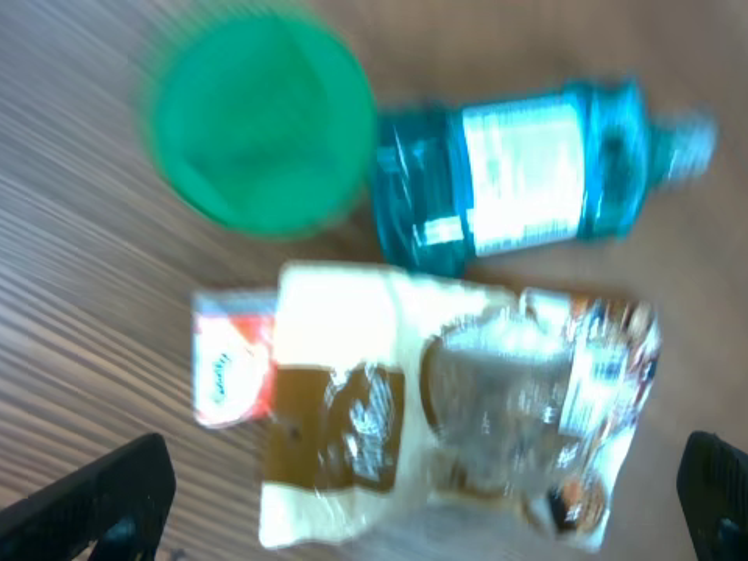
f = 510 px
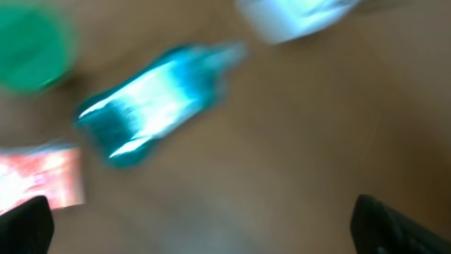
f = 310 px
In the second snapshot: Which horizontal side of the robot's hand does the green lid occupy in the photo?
left
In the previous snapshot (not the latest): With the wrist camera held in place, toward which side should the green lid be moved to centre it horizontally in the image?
right
